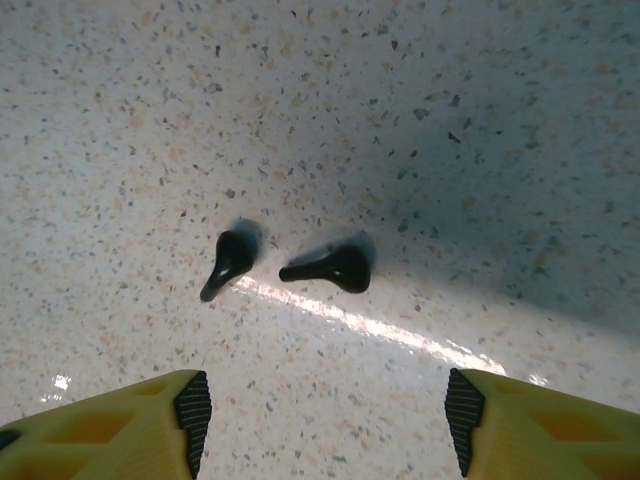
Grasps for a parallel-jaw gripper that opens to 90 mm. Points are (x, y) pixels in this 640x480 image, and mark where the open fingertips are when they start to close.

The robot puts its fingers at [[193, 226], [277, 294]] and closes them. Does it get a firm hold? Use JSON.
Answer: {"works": true}

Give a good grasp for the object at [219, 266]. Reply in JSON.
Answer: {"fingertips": [[189, 214], [275, 305]]}

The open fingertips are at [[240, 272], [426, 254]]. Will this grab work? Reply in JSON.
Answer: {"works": false, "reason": "blocked"}

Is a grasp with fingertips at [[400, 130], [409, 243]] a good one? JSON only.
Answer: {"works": false, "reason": "misses"}

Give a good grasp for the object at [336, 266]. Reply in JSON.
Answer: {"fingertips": [[326, 213], [326, 312]]}

